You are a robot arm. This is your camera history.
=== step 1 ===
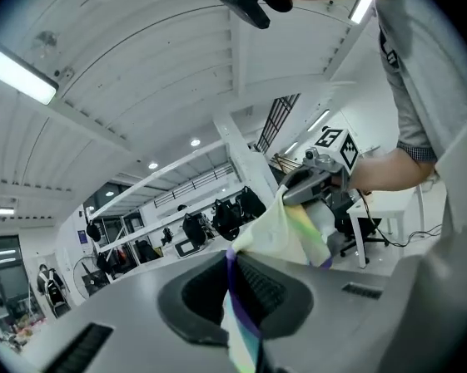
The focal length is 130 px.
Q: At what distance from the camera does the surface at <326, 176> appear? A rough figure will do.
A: 0.2 m
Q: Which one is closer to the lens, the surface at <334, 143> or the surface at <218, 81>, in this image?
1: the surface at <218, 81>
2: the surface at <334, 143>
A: 2: the surface at <334, 143>
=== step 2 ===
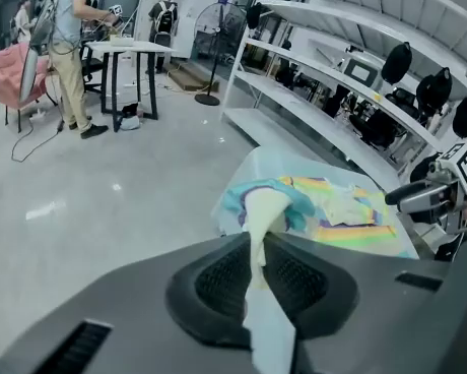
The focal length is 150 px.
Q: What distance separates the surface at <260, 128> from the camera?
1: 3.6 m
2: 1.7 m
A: 2: 1.7 m
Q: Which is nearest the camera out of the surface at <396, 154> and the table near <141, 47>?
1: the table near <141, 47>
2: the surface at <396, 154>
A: 1: the table near <141, 47>
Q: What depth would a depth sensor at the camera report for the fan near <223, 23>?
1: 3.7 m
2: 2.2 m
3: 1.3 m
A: 3: 1.3 m
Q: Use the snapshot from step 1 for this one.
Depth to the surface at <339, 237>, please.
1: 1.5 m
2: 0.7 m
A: 1: 1.5 m
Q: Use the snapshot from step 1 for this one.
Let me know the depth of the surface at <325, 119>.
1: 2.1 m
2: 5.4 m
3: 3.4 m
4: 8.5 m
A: 3: 3.4 m
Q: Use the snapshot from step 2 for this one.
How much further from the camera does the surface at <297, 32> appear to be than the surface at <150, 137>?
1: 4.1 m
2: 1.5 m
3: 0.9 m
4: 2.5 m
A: 4: 2.5 m
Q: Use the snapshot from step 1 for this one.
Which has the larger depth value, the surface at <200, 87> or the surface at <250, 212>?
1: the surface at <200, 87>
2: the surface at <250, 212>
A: 1: the surface at <200, 87>
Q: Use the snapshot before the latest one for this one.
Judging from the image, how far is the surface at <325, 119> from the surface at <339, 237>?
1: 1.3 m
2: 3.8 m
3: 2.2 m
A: 2: 3.8 m
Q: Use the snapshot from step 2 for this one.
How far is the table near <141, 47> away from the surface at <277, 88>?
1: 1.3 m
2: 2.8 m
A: 1: 1.3 m
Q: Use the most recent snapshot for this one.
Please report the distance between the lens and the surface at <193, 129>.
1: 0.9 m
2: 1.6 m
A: 2: 1.6 m
